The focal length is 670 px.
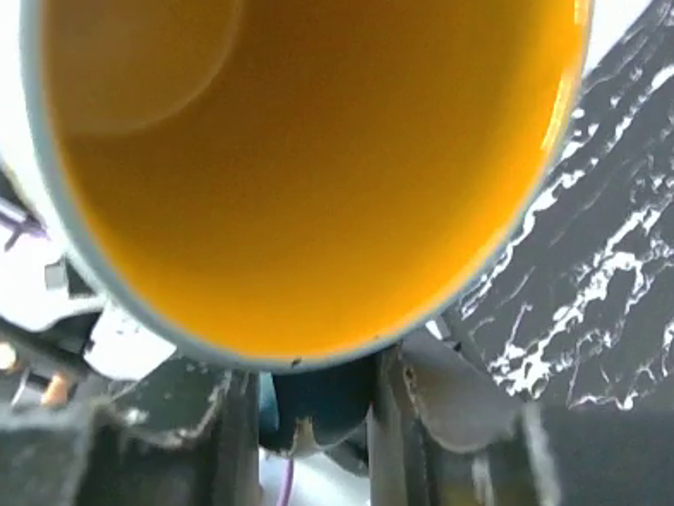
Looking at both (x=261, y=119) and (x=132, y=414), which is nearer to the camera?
(x=132, y=414)

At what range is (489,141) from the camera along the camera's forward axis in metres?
0.104

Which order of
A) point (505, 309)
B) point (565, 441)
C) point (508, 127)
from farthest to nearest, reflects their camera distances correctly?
point (505, 309)
point (508, 127)
point (565, 441)

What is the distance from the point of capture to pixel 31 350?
53.9 centimetres

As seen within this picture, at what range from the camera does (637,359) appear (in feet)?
1.589

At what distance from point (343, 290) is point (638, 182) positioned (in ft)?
1.777

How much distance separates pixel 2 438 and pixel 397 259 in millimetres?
71

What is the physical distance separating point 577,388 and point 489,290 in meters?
0.170

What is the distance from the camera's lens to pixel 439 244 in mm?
102

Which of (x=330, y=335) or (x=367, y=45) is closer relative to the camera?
(x=330, y=335)

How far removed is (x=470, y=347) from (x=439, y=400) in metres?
0.585

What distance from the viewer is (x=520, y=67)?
101 mm

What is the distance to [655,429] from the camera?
0.112ft

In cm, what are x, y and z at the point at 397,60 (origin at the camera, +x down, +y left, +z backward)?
(-3.4, -1.0, -11.6)

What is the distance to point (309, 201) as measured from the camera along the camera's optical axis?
11.4 cm

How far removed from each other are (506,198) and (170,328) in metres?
0.052

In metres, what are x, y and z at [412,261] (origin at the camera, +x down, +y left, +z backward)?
(0.001, -0.011, -0.102)

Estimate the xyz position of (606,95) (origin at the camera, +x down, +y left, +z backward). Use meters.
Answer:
(-0.160, -0.273, -0.671)

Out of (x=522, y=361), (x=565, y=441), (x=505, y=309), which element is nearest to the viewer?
(x=565, y=441)

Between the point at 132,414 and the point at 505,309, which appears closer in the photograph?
the point at 132,414

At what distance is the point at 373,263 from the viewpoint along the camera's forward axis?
0.103 meters

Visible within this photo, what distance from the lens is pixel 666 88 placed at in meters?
0.599

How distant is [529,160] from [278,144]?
47mm
